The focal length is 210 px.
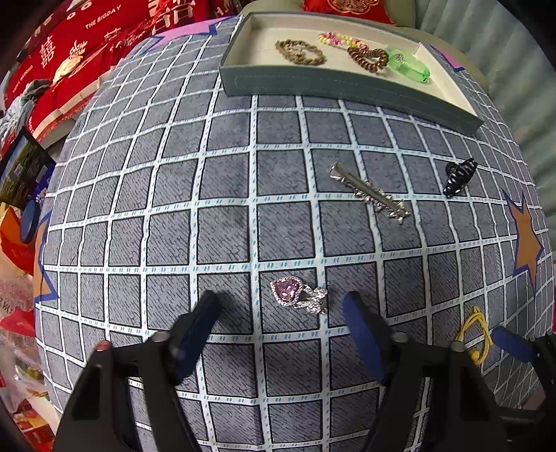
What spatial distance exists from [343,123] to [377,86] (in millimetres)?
52

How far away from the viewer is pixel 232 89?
15.6cm

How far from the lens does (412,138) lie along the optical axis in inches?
6.16

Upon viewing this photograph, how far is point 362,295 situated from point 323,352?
0.042 meters

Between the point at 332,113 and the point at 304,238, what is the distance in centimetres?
11.5

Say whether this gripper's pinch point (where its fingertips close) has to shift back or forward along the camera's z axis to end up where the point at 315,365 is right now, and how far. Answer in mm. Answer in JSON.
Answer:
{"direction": "back", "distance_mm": 19}

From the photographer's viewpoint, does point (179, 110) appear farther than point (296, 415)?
Yes

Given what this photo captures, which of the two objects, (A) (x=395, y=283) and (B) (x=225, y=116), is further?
(B) (x=225, y=116)

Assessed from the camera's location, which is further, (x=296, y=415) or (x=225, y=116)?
(x=225, y=116)

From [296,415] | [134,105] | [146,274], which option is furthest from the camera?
[134,105]

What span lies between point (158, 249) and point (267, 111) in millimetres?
138

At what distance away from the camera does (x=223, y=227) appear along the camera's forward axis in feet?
0.434

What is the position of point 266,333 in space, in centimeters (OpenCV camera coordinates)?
(-0.8, 5.6, 11.7)

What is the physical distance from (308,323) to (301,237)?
5.2cm

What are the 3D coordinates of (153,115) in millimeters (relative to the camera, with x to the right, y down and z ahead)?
(-127, -123, 161)

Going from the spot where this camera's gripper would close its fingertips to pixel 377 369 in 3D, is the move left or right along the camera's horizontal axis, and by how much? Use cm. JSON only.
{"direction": "right", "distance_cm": 3.7}

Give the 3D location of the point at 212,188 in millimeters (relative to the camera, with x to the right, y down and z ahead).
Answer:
(-46, -33, 139)

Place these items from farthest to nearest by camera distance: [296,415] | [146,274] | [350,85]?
[350,85] → [146,274] → [296,415]

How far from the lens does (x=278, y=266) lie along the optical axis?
0.127 m

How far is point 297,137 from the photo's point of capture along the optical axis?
151 millimetres

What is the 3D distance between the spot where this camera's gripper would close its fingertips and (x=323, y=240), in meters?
0.043

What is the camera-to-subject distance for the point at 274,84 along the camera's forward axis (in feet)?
0.501

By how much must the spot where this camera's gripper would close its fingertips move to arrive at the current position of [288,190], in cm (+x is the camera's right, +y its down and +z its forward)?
(0.5, -6.6, 0.9)

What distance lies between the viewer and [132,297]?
0.120 m

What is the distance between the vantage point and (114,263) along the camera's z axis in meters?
0.125

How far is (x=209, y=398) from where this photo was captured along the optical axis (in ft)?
0.342

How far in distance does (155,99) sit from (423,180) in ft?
0.905
